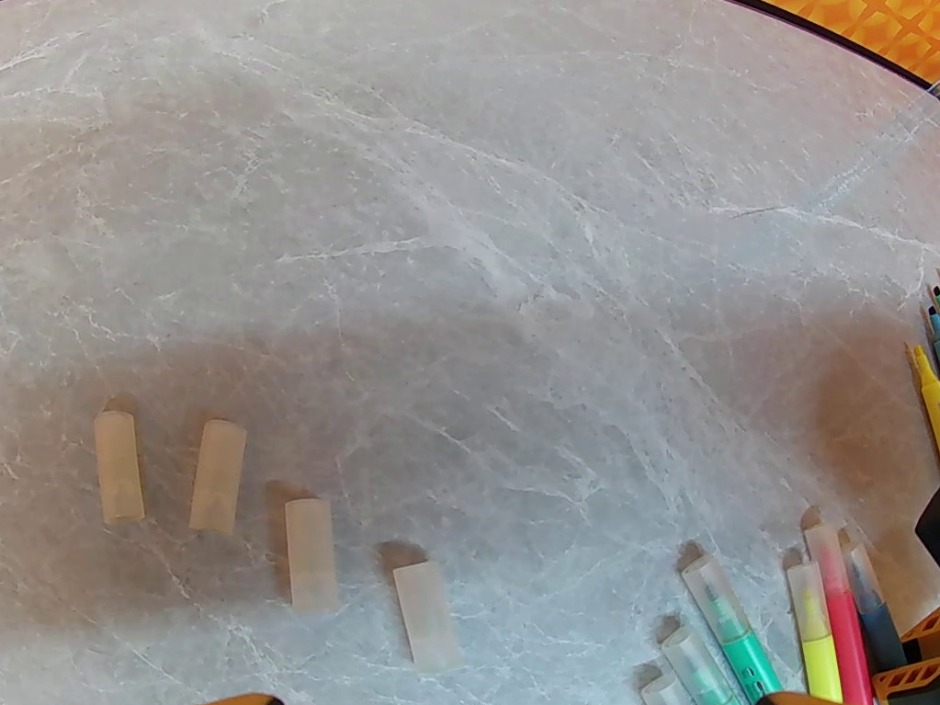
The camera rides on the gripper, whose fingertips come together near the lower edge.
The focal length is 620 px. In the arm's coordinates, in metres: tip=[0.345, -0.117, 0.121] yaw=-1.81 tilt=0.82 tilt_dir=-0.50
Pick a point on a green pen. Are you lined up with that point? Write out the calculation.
Green pen: pixel (709, 586)
Going straight down, the gripper lands at: (381, 656)
Gap right in the picture ≈ 0.124 m
Gap up in the picture ≈ 0.022 m
Picture right, in the arm's axes = (cos(yaw), sin(yaw)) = (cos(-1.81), sin(-1.81)) = (-0.237, -0.972)
Picture up, in the arm's axes = (-sin(yaw), cos(yaw)) = (0.972, -0.237)
Move = gap right × picture right + gap up × picture up = 0.124 × (-0.237, -0.972) + 0.022 × (0.972, -0.237) = (-0.008, -0.126) m
New position = tip + move = (0.345, -0.117) + (-0.008, -0.126) = (0.337, -0.243) m
Distance to move = √((-0.008)² + (-0.126)²) = 0.126 m
Lined up (within 0.02 m)? 0.126 ≥ 0.02, so no
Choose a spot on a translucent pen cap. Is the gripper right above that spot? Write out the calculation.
Translucent pen cap: pixel (668, 704)
Going straight down, the gripper lands at: (381, 656)
Gap right in the picture ≈ 0.105 m
Gap up in the picture ≈ -0.023 m
Picture right, in the arm's axes = (cos(yaw), sin(yaw)) = (cos(-1.81), sin(-1.81)) = (-0.237, -0.972)
Picture up, in the arm's axes = (-sin(yaw), cos(yaw)) = (0.972, -0.237)
Move = gap right × picture right + gap up × picture up = 0.105 × (-0.237, -0.972) + (-0.023) × (0.972, -0.237) = (-0.047, -0.097) m
New position = tip + move = (0.345, -0.117) + (-0.047, -0.097) = (0.298, -0.214) m
Distance to move = √((-0.047)² + (-0.097)²) = 0.108 m
Lined up (within 0.02 m)? 0.108 ≥ 0.02, so no
